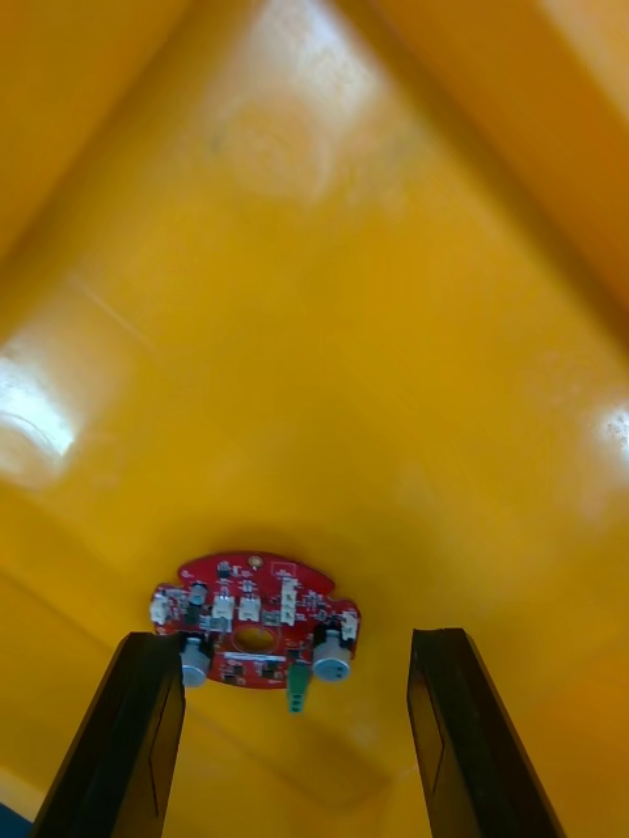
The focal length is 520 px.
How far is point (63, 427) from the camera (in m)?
0.21
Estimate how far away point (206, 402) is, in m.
0.20
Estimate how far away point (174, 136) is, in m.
0.17
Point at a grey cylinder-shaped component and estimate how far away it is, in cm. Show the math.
Pixel: (330, 661)
Edge pixels: (332, 631), (332, 681)
Size in the image = 681 - 631 = 50 px
Actual size ≈ 2.0 cm
Depth = focal length * actual size / size in the image = 520 * 2.0 / 50 = 20.8 cm
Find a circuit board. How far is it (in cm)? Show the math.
Pixel: (254, 621)
Edge pixels: (152, 619), (359, 619)
Size in the image = 359 - 152 = 207 px
Actual size ≈ 8.7 cm
Depth = focal length * actual size / size in the image = 520 * 8.7 / 207 = 21.9 cm
